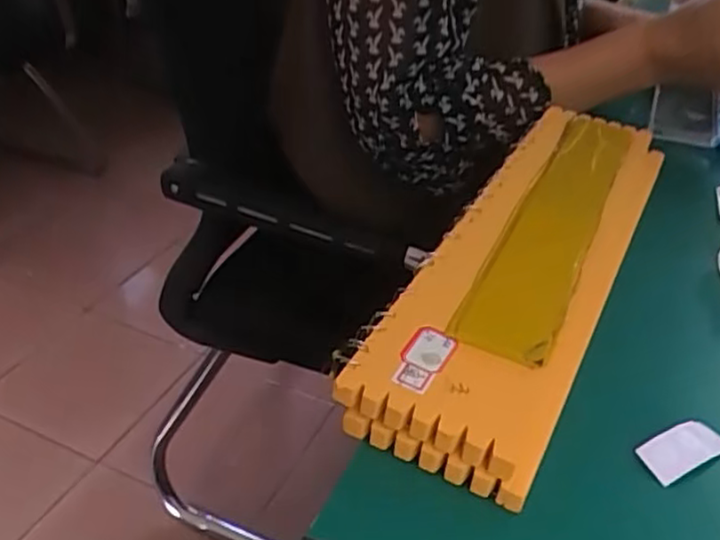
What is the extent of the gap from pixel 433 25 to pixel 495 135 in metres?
0.107

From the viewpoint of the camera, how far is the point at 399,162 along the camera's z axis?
610 millimetres

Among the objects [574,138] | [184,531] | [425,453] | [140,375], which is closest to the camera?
[425,453]

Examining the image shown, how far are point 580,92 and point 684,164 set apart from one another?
0.335ft

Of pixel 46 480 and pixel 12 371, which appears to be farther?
pixel 12 371

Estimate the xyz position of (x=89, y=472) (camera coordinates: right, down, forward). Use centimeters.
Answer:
(-47.7, 35.6, 122.1)

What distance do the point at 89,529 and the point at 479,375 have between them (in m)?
1.033

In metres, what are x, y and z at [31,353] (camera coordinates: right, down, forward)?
(-0.721, 0.184, 1.520)

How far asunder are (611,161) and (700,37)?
0.588ft

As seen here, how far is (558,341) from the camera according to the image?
32.2cm

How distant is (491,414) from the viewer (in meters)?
0.285

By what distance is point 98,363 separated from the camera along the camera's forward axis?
1.481 m

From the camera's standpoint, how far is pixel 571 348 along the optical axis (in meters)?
0.329

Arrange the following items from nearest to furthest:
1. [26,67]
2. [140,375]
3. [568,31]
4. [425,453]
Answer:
[425,453]
[568,31]
[140,375]
[26,67]

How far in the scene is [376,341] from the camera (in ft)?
1.029

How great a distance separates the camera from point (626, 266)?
1.369 ft

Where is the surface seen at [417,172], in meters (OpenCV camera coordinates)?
(0.051, -0.086, 0.615)

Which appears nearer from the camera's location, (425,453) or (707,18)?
(425,453)

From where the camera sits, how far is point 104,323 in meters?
1.569

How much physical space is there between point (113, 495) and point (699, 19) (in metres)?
1.096

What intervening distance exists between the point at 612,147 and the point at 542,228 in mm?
125

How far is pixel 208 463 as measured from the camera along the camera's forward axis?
4.473ft

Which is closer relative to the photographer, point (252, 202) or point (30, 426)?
point (252, 202)
